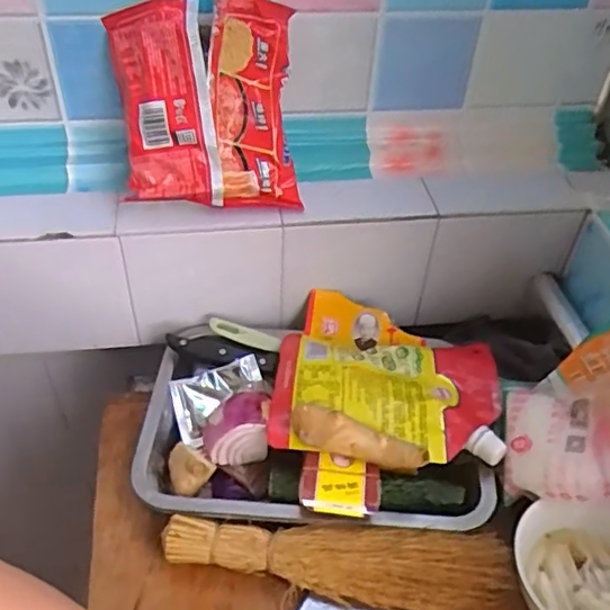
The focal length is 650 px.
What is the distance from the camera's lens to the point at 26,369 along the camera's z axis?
2.632 ft

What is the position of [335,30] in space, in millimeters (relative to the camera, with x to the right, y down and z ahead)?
(29, -258, 599)

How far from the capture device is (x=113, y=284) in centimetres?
61.0

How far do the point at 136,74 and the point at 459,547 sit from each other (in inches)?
18.23

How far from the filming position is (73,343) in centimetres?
66.7

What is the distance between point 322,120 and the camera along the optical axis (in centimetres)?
64.6

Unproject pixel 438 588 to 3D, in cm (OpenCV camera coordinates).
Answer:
(9.9, 21.1, 49.5)

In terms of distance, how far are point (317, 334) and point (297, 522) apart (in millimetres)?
191

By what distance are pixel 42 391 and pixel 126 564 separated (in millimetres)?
363

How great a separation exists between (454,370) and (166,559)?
0.989 feet

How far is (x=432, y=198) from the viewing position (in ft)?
2.071

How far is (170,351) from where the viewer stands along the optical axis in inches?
24.62

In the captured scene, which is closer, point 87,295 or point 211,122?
point 211,122

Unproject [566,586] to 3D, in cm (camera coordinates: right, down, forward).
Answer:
(19.7, 21.2, 50.2)

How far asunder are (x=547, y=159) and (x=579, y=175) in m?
0.036

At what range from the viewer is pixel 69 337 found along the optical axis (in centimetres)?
65.9

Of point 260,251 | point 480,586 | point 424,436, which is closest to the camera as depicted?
point 480,586

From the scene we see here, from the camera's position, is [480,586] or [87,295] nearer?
[480,586]

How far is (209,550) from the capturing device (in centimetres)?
51.2

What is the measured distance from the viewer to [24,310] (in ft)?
2.060

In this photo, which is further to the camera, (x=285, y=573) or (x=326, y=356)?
(x=326, y=356)

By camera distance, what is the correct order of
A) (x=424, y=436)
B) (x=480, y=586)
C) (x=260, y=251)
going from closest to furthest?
(x=480, y=586) → (x=424, y=436) → (x=260, y=251)

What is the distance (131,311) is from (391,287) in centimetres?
26.5
